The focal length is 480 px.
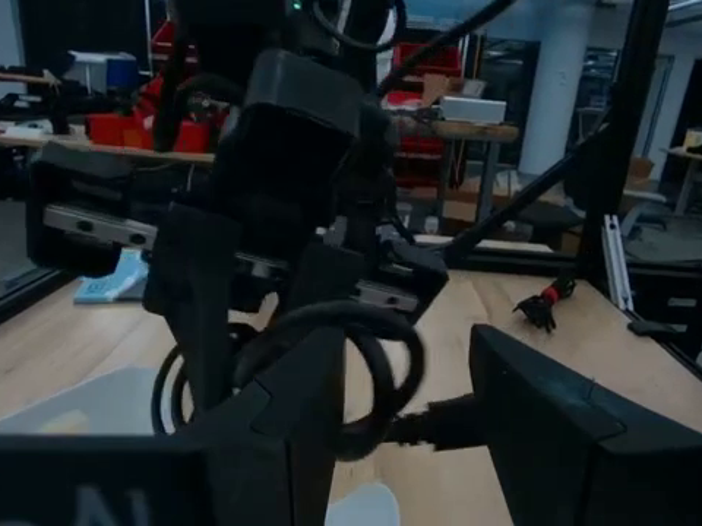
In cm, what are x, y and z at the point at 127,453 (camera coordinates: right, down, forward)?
(-1.6, 1.4, 3.5)

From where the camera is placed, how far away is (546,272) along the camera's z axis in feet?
2.361

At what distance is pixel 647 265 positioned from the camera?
25.55 inches

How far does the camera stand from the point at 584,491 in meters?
0.060

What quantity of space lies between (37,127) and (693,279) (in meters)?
3.109

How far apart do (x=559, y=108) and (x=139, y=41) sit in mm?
3281

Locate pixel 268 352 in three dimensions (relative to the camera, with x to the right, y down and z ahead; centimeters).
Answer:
(-2.4, 2.7, 14.1)

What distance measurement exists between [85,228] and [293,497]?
0.170 m

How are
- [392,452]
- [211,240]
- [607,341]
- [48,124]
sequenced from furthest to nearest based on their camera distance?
[48,124]
[607,341]
[392,452]
[211,240]

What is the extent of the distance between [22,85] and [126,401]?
13.782 feet

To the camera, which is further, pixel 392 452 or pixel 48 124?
pixel 48 124

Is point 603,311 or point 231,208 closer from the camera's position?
point 231,208

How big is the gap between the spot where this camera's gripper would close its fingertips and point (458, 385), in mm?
361

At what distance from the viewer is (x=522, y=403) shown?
0.077 metres

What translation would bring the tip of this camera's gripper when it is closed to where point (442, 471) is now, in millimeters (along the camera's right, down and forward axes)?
(53, 135, 239)

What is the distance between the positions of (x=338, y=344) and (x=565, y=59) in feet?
13.071

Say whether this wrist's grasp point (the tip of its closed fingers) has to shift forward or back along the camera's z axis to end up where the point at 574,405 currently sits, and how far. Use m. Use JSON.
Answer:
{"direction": "back", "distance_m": 0.043}

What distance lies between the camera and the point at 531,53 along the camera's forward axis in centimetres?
357.0

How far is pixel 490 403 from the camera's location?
91mm

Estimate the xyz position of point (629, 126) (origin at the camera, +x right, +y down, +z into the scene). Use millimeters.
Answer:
(397, -195, 653)

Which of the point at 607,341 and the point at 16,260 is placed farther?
the point at 16,260

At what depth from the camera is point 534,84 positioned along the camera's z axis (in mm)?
3490

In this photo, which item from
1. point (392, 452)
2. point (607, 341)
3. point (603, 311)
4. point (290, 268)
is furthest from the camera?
point (603, 311)

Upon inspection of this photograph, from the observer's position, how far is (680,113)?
4159mm

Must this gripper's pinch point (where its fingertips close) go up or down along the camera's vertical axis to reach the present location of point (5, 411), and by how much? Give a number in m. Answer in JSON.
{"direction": "down", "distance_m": 0.099}

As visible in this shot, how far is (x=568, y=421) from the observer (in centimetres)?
6.3

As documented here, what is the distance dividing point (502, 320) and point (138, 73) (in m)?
3.879
